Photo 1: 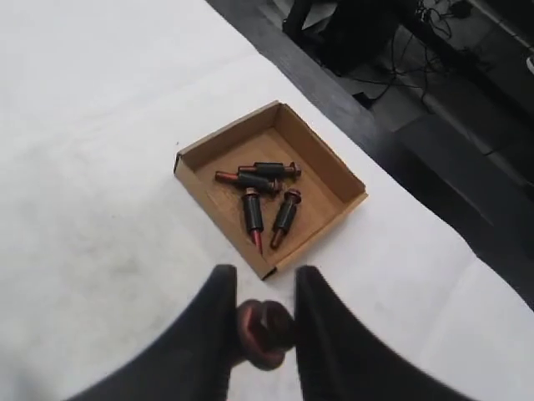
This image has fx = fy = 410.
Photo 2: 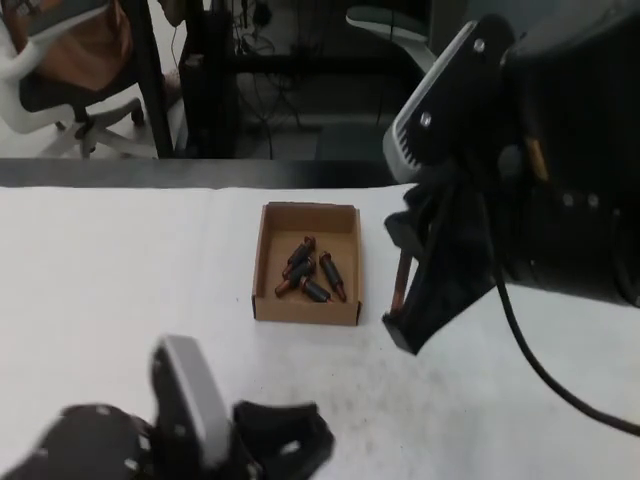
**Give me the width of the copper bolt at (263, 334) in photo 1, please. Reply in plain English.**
Edge to edge, the copper bolt at (263, 334) in photo 1 spans 0.6 in.

